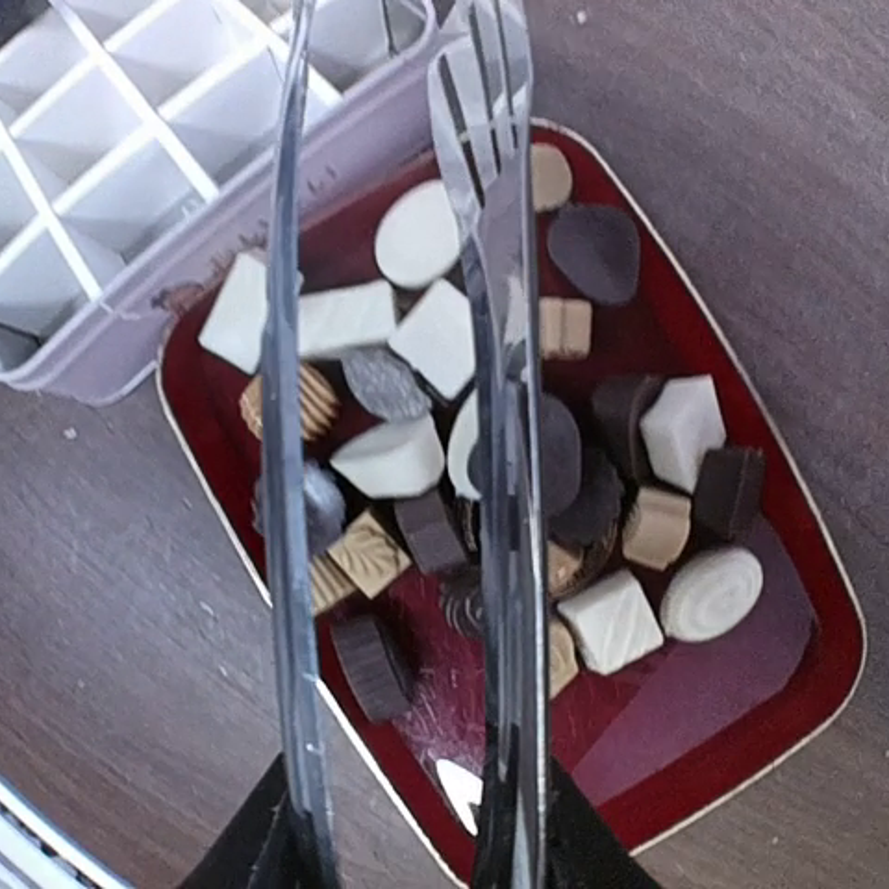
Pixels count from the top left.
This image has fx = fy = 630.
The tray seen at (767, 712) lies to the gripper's right.
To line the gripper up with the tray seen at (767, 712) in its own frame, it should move 132 millimeters to the right and 81 millimeters down.
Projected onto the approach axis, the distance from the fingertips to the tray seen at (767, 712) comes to 72 millimeters.
